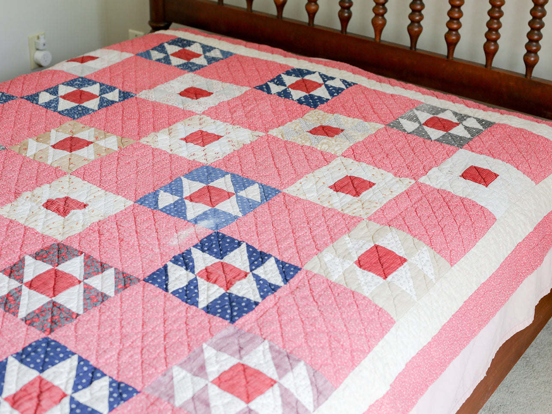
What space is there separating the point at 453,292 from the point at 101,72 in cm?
134

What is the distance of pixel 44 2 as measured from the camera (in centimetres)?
250

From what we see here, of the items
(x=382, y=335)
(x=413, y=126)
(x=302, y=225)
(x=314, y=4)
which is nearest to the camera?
(x=382, y=335)

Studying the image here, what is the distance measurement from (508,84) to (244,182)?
0.90m

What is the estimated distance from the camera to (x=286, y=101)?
1.73m

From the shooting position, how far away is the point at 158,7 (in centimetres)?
238

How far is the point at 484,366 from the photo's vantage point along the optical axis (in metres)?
1.23

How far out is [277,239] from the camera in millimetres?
1158

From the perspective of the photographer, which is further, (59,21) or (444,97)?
(59,21)

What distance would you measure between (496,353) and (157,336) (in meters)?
0.79

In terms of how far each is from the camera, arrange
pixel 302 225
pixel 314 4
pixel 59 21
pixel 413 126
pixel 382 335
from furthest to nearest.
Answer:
pixel 59 21 > pixel 314 4 > pixel 413 126 > pixel 302 225 > pixel 382 335

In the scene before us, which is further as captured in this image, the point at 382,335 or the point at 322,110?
the point at 322,110

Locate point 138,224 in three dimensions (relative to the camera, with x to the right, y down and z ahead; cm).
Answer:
(-27, 3, 120)

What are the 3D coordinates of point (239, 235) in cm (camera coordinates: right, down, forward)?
(-7, 6, 117)

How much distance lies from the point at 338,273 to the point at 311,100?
795mm

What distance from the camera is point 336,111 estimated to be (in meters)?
1.68

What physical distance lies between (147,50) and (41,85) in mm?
394

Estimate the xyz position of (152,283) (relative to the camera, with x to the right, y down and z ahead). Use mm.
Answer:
(-213, 133, 1041)

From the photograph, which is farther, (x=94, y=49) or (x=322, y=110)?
(x=94, y=49)

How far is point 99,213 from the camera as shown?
1239 mm

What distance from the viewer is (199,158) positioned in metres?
1.45

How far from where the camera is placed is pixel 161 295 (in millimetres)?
1014

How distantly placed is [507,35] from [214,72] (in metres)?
0.91
